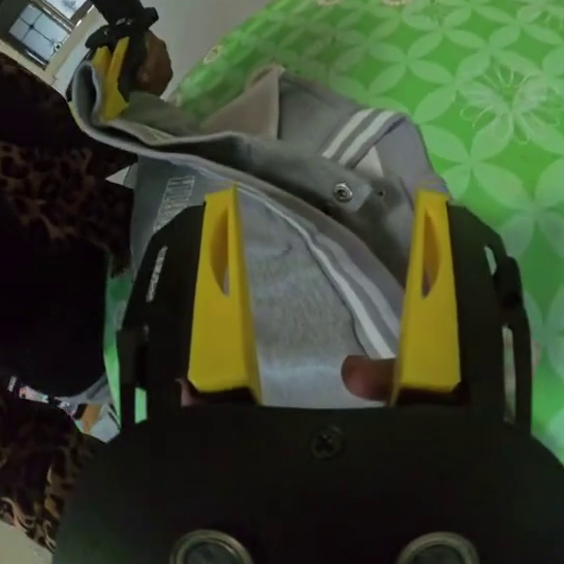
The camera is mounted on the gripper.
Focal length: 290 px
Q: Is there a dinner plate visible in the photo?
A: No, there is not.
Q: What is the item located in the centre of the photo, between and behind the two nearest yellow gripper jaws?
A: It is a grey garment with white stripes.
Q: What is the distance between the camera and the green sheet located at (559, 185)? Report lengths in cm. No need to be exact.
A: 16 centimeters.
Q: What margin of depth does the spot at (247, 126) have over the spot at (371, 285)? Report lengths in cm. No need to be exact.
A: 11 centimeters.
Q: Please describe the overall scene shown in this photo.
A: A black gripper with yellow jaws is in the foreground, facing a grey garment with white stripes that lies on a green patterned surface. A second device with yellow jaws holds the garment near the upper left. Dark and leopard-patterned fabric is visible along the left side.
